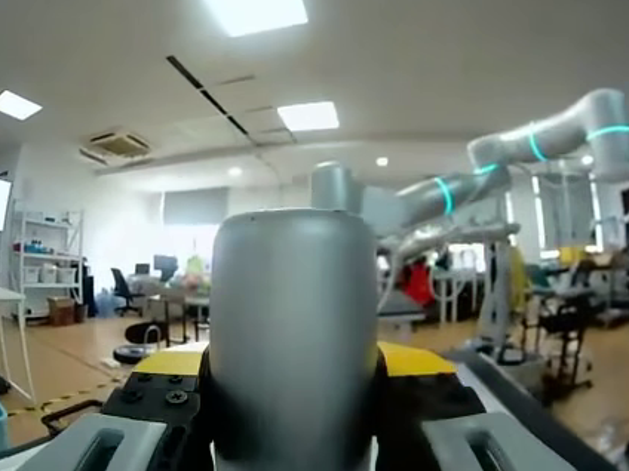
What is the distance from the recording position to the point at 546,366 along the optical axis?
1627 mm

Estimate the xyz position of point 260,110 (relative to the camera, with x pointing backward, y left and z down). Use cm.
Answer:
(-319.0, 58.3, -135.9)

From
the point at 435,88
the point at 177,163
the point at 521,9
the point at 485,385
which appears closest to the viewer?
the point at 485,385

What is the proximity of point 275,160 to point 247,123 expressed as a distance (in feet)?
3.397

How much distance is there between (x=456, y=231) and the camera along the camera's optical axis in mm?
1583

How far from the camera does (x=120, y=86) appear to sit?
7.691ft

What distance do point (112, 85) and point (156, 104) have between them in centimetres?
57.9

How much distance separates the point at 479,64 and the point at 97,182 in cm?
589.3

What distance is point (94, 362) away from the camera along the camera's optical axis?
88.96 inches

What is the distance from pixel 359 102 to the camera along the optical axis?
309.1 cm

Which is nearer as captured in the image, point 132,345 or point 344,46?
point 132,345

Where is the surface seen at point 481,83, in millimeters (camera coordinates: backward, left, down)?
(-2542, -1687, -1469)

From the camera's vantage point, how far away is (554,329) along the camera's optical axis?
190.0cm

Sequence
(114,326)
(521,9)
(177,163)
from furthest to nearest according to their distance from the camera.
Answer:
(177,163) → (114,326) → (521,9)

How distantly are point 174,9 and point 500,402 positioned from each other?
2474 millimetres

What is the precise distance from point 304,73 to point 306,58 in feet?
0.729

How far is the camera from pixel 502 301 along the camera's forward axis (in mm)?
1988

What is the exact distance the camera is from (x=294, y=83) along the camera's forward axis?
269.1cm

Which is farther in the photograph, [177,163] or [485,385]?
[177,163]

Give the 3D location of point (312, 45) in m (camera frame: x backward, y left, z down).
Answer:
(-2.142, 0.003, -1.489)

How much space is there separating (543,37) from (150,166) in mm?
5297

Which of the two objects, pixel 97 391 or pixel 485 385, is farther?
pixel 97 391

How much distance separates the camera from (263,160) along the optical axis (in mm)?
4455
